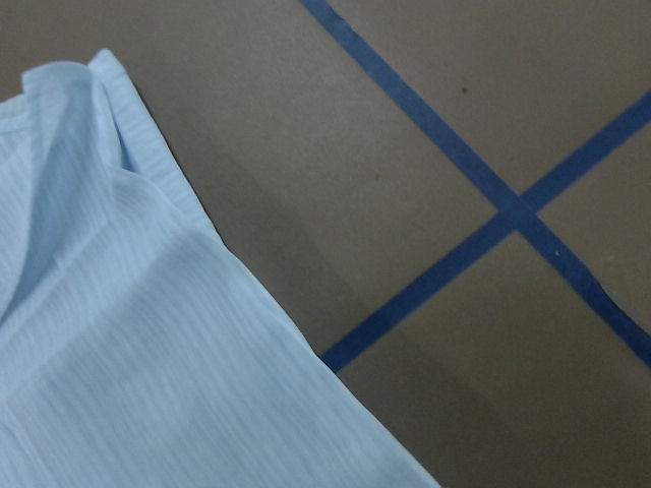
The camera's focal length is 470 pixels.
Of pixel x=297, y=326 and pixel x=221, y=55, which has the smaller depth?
Pixel x=297, y=326.
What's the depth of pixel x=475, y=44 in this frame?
21.7 cm.
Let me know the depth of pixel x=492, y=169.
20.4 cm.
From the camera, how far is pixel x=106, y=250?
23.3 cm.
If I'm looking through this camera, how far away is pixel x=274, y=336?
20.0 cm.
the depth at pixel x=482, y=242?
19.9 cm.
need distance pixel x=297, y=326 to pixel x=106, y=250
10.4 cm.
